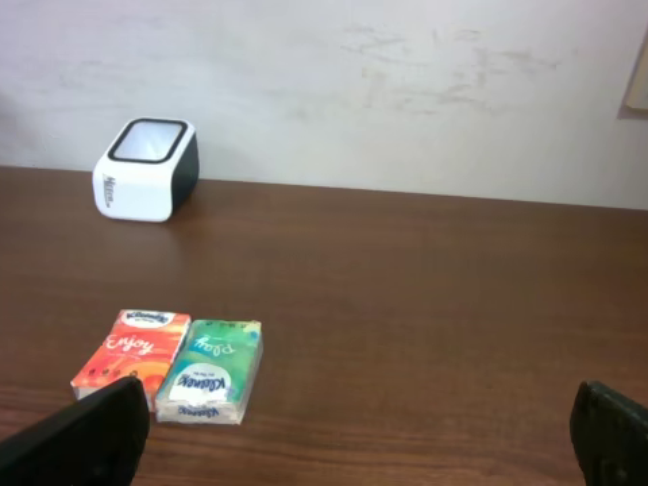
(1) Could you estimate how far point <623, 385> is from the camera? Give it in inches.
Solution: about 12.6 inches
(2) distance from camera to point <172, 267>? Give it in inches.
Solution: about 17.6 inches
(3) Okay, point <571, 196> versus point <438, 41>: which one's closer to the camera?
Solution: point <438, 41>
(4) Distance of point <438, 41> relative to point <316, 454>? Give it in inches.
Solution: about 18.9 inches
(5) How far away from the viewer does point <427, 392> sit? Give it in inches.
Solution: about 12.3 inches
(6) What's the camera depth reading for point <316, 454>? Give it in inches.
Solution: about 10.6 inches
(7) What depth does the camera see point <38, 420> at? Give it in inches.
Solution: about 11.5 inches
